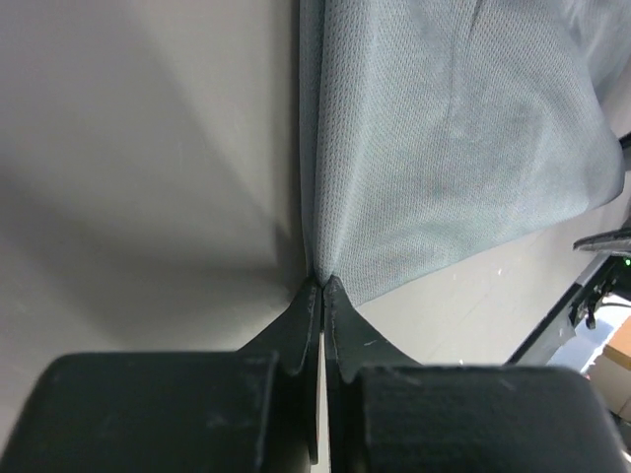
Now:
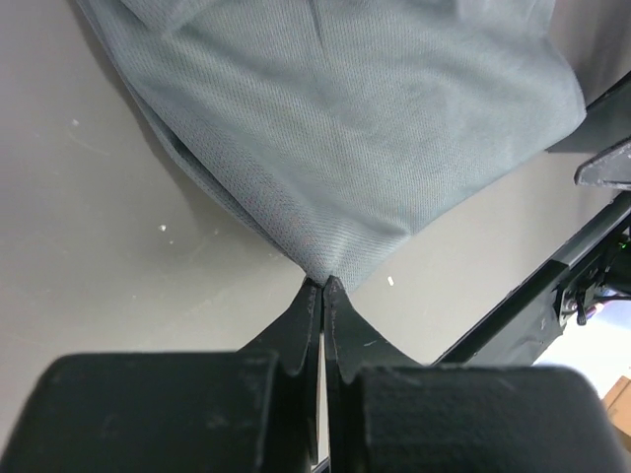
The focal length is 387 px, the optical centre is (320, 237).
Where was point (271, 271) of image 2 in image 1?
hidden
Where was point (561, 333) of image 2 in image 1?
[573, 331]
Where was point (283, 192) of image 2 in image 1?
hidden
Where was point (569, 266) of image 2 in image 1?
[582, 285]
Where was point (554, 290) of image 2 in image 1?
[570, 306]
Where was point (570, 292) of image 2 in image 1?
[583, 305]
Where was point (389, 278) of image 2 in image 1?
hidden
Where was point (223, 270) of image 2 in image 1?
hidden
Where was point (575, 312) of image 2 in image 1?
[586, 318]
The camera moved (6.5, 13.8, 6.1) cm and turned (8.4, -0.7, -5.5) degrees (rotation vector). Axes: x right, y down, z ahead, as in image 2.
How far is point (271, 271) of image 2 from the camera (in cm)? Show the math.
Same point in image 1: hidden, so can't triangulate
Estimated depth ≈ 18.3 cm
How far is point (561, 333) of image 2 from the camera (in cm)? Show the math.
Same point in image 1: (573, 331)
Lens distortion: small
Without the rotation = (573, 331) rotated by (-8.4, 0.7, 5.5) degrees = (580, 421)
Disparity in y = 421 − 333 = 88 px
Pixels from centre = 421 − 237 = 184 px
Depth = (focal length × move down − pixels from centre × move ahead) ÷ disparity = (387 × 13.8 − 184 × 6.1) ÷ 88 = (5340.6 − 1122.4) ÷ 88 = 4218.2 ÷ 88 = 47.9 cm
